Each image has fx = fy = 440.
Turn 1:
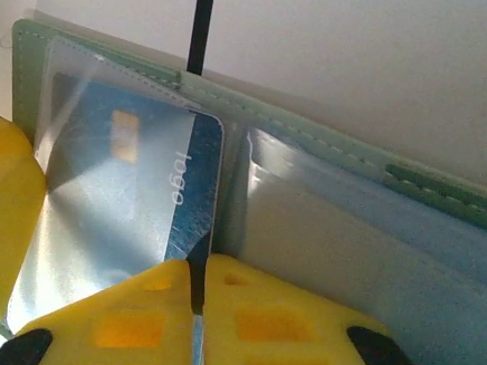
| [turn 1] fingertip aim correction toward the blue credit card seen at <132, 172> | left 0.014 metres, up 0.017 metres |
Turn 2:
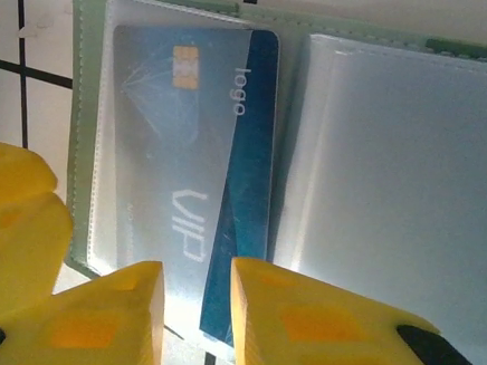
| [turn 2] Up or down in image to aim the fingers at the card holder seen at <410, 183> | up |
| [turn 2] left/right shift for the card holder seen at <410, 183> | right 0.042 metres |
